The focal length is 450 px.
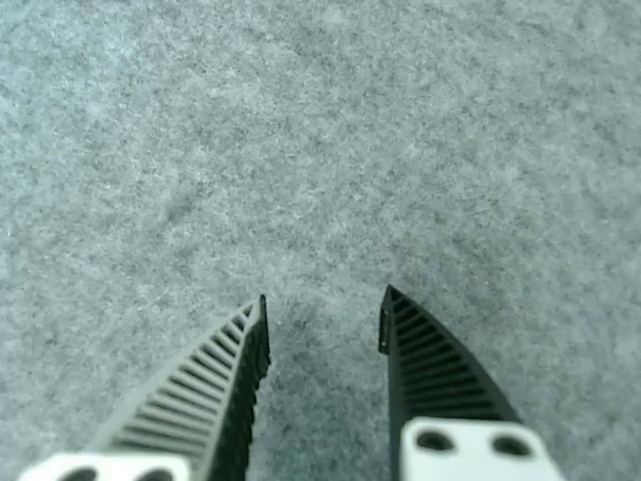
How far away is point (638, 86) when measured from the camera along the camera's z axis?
201 mm

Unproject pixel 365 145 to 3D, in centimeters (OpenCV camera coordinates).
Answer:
(2.2, -3.6, 18.2)

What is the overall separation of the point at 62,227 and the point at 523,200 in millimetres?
180

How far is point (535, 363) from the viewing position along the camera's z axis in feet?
0.595

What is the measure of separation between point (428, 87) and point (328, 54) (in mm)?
43

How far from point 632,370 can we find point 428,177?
0.375 feet

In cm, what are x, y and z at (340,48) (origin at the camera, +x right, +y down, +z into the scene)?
(1.2, -7.6, 18.5)

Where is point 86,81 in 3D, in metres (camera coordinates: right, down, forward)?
(-0.084, -0.058, 0.172)

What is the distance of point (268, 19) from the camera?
0.597 feet

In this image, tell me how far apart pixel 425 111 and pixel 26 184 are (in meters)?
0.155

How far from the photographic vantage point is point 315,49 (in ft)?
0.602

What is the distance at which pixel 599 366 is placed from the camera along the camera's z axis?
0.185m

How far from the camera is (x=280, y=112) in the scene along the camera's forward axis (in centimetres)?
18.0

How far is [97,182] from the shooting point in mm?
170

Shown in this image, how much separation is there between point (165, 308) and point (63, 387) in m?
0.043

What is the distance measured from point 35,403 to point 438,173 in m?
0.172

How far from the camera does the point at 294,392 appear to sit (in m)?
0.169

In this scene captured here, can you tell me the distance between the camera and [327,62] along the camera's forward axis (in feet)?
0.602
